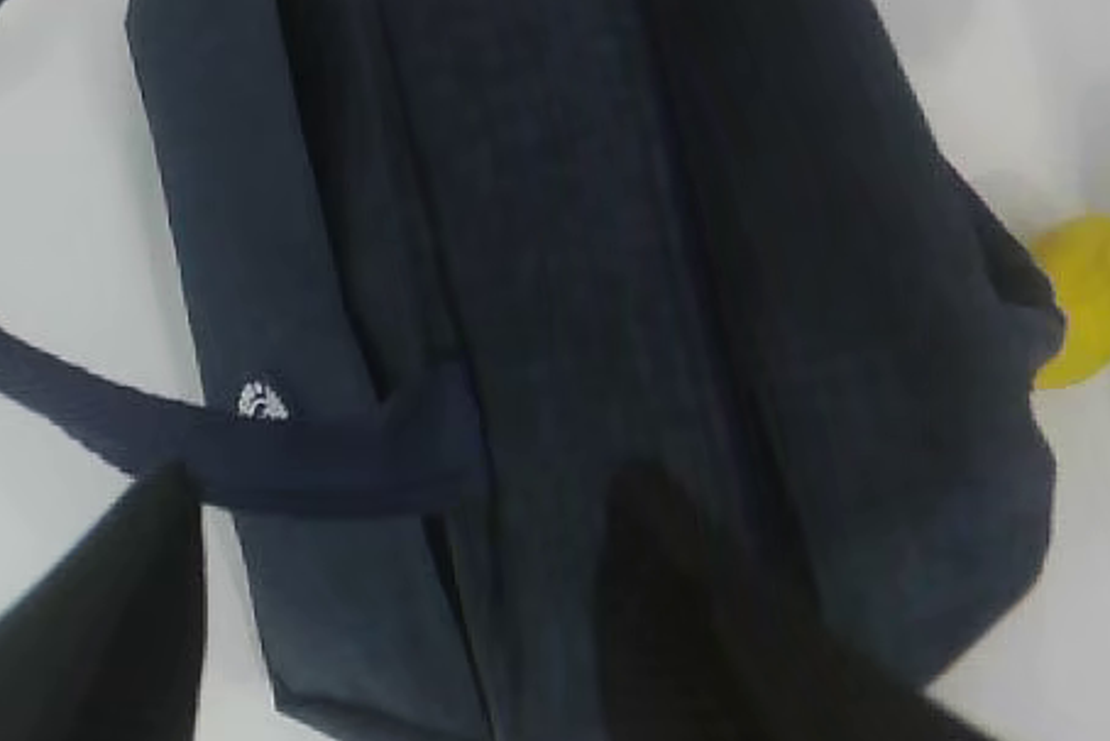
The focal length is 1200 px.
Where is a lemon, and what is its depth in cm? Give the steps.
Location: (1098, 297)
Endpoints: (1092, 213), (1103, 369)
Apparent size = sqrt((1103 - 1092)^2 + (369 - 213)^2) = 156 px
Actual size ≈ 5.4 cm
Depth = focal length * actual size / apparent size = 1200 * 5.4 / 156 = 41.5 cm
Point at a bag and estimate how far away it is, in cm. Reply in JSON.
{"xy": [575, 125], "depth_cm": 19.0}
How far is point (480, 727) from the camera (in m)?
0.22
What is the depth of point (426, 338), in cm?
17.8
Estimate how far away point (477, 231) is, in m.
0.18
